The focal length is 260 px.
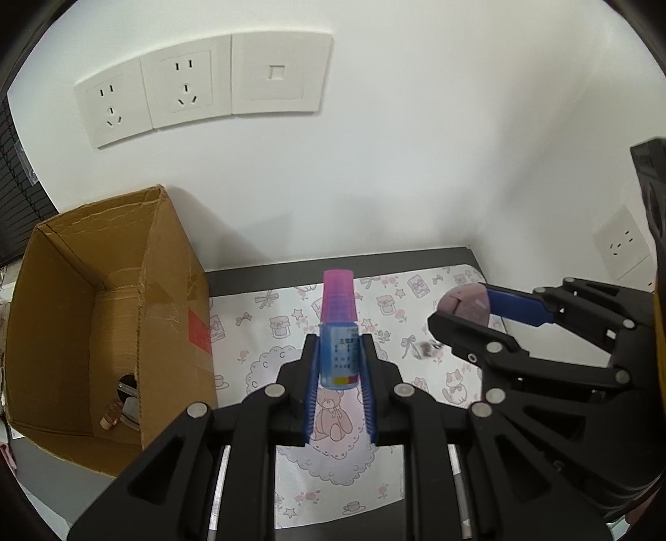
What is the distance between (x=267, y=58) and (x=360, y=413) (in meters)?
0.431

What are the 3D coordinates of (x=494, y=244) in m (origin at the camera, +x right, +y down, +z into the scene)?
(0.316, -0.060, 0.436)

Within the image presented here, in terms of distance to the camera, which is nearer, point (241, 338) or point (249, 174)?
point (249, 174)

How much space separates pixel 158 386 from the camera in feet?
0.507

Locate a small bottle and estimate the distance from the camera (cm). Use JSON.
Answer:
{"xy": [338, 333], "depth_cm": 11.8}

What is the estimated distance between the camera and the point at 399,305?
0.428 m

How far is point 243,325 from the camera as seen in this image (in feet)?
1.216

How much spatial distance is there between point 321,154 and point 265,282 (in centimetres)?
22.8

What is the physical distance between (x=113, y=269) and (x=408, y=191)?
0.489m

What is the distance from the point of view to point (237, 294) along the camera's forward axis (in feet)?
1.288

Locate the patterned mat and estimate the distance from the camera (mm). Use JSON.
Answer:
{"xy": [291, 346], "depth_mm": 368}

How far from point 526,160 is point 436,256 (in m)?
0.268

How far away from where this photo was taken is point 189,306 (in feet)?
0.875

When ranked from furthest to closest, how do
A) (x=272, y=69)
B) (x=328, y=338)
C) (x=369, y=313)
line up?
(x=369, y=313) → (x=272, y=69) → (x=328, y=338)

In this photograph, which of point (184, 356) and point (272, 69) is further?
point (184, 356)

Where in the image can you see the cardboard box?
(104, 316)

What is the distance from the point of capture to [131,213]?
23.9 cm

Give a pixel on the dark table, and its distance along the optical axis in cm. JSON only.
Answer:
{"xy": [333, 260], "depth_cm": 45.1}

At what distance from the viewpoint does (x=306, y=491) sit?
0.256 metres

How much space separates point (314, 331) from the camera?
0.385 m

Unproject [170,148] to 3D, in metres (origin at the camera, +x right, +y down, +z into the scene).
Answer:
(-0.170, -0.130, 0.203)
